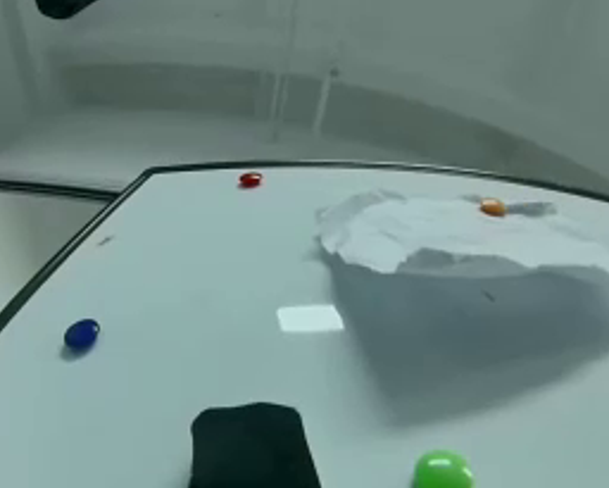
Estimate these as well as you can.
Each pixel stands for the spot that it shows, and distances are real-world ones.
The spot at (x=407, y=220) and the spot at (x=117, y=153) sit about 114cm from each other.
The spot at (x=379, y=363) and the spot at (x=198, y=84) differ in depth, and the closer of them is the spot at (x=379, y=363).
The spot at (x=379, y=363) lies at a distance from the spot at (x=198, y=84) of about 119cm.
